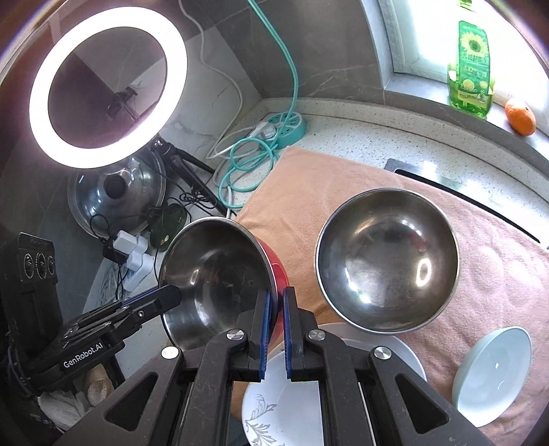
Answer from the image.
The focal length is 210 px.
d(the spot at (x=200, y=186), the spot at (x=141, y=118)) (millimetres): 178
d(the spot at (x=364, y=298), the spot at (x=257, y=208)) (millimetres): 226
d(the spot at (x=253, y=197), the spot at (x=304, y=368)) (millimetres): 320
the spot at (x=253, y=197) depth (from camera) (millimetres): 359
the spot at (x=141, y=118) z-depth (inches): 9.9
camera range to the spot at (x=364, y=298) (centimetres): 18.8
